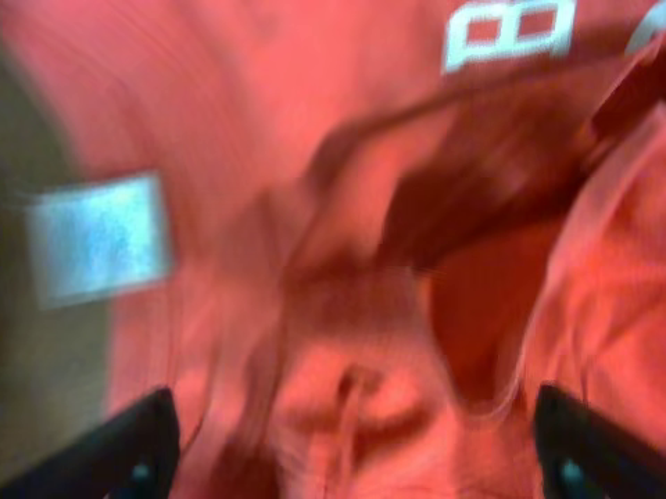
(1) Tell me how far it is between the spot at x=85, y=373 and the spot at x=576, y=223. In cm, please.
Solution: 17.3 centimetres.
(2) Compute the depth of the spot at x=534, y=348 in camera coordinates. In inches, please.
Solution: 5.6 inches.
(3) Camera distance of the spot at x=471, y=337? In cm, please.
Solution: 13.9 centimetres.
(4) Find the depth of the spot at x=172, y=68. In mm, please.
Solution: 155 millimetres.
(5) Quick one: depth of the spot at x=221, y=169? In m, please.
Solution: 0.156 metres.
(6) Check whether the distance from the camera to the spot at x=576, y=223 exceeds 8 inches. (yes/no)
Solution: No.
